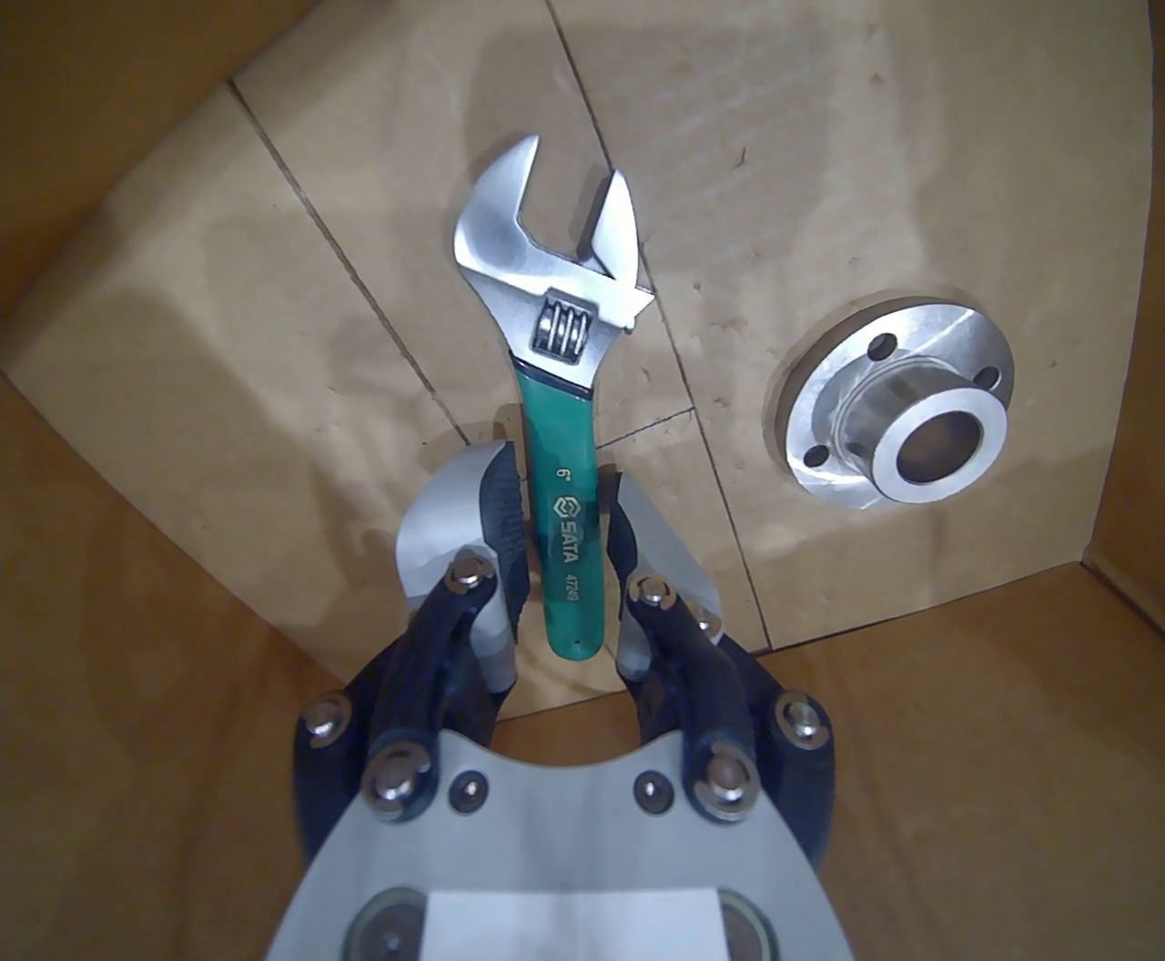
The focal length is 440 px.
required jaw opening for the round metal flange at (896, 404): 6.2 centimetres
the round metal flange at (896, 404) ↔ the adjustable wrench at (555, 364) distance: 7.9 centimetres
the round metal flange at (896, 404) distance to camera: 9.4 centimetres
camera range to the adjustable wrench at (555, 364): 10.8 centimetres
